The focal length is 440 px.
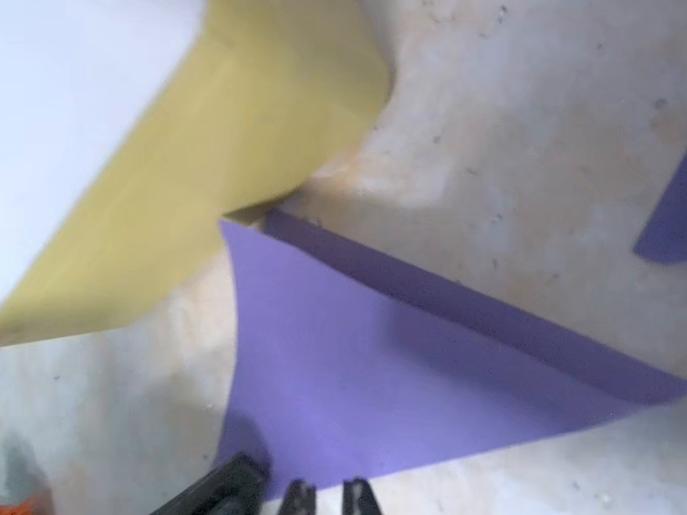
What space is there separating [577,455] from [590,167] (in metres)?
0.07

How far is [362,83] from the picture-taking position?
0.13 metres

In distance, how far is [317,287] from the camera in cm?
15.5

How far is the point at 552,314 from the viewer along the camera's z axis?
0.408 ft

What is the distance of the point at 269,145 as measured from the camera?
0.433 ft

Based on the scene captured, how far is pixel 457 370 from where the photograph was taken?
0.438ft

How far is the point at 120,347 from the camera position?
251 millimetres

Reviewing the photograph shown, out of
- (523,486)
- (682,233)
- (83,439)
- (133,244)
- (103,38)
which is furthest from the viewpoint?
(83,439)

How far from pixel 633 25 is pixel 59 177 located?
147 mm

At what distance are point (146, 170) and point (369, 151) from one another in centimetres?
7.4

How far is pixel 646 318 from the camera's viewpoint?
0.371ft

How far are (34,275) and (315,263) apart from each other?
9.8cm

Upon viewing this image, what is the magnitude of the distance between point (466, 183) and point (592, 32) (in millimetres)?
47

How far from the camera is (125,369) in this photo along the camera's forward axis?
248 mm

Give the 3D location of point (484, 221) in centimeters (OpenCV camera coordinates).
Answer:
(4.1, -1.0, 13.3)

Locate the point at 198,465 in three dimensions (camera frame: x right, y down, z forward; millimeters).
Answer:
(-72, 95, 210)

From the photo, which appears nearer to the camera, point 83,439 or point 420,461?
point 420,461

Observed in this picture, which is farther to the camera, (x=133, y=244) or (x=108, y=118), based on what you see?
(x=133, y=244)

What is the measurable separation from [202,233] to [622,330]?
0.464 feet

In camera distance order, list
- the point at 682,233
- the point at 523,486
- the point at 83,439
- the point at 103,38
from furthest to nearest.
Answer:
the point at 83,439
the point at 523,486
the point at 682,233
the point at 103,38

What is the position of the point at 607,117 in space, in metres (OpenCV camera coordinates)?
(0.067, -0.033, 0.117)

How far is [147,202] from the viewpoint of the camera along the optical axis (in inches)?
5.25

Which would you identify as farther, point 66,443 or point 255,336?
point 66,443
